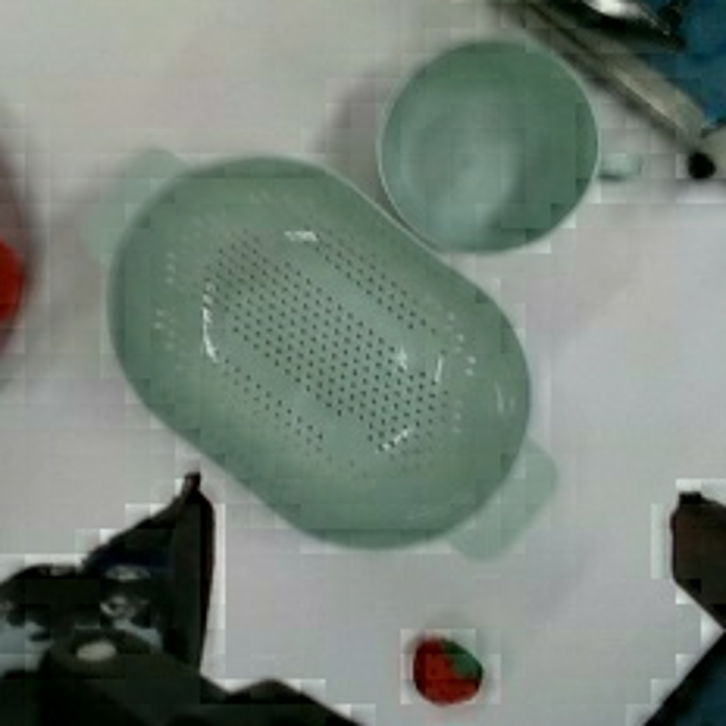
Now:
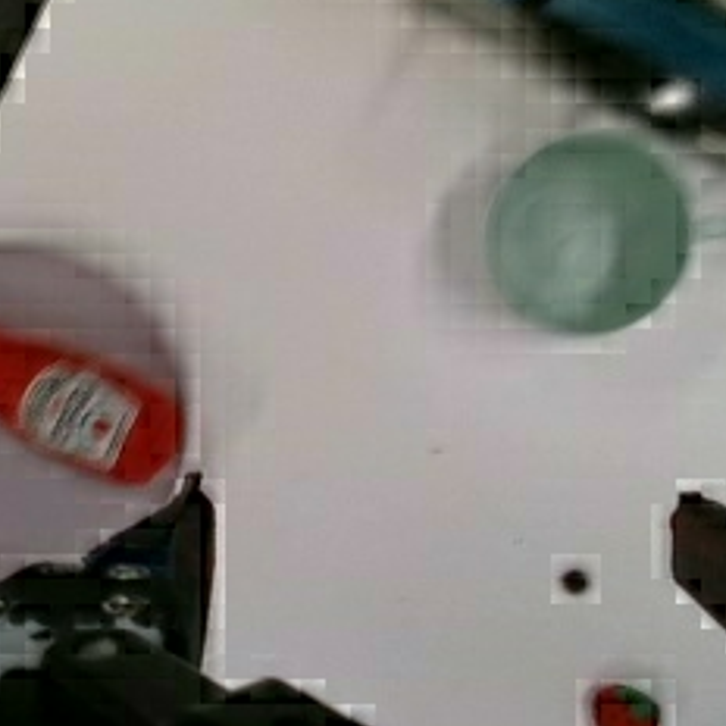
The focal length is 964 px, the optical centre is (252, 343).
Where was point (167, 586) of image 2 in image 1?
on the gripper
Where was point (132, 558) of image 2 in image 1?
on the gripper
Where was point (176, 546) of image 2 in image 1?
on the gripper
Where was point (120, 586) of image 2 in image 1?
on the gripper
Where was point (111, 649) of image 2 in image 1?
on the gripper
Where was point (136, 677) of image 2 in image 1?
on the gripper
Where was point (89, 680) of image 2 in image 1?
on the gripper
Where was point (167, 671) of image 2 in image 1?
on the gripper
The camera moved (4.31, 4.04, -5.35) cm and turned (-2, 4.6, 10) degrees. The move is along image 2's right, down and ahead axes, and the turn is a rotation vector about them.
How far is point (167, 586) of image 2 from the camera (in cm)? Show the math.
In image 1: it moves with the camera, so can't triangulate
Depth ≈ 11.9 cm
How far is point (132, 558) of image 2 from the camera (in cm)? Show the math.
In image 1: it moves with the camera, so can't triangulate
Depth ≈ 12.7 cm
